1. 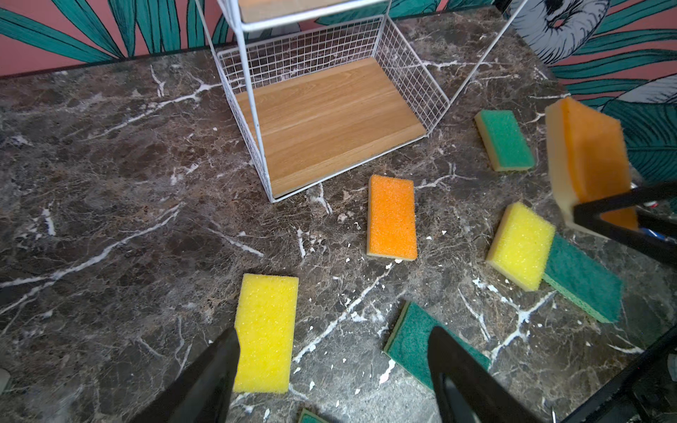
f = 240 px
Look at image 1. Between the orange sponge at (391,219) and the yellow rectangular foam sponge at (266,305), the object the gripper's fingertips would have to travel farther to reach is the orange sponge.
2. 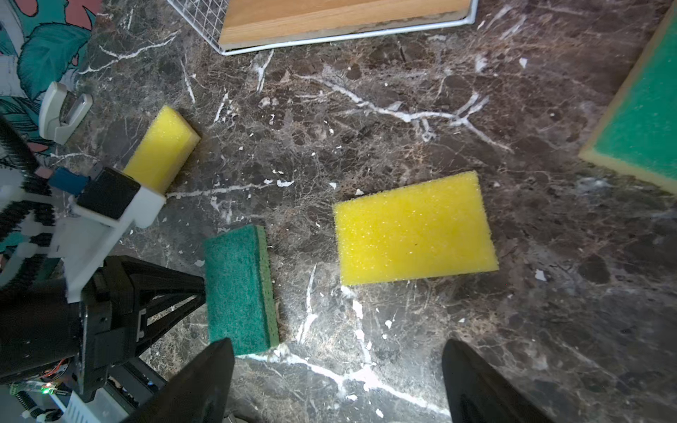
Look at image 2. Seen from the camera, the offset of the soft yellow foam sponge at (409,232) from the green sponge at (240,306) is 6 inches to the right, 3 inches up and 2 inches back.
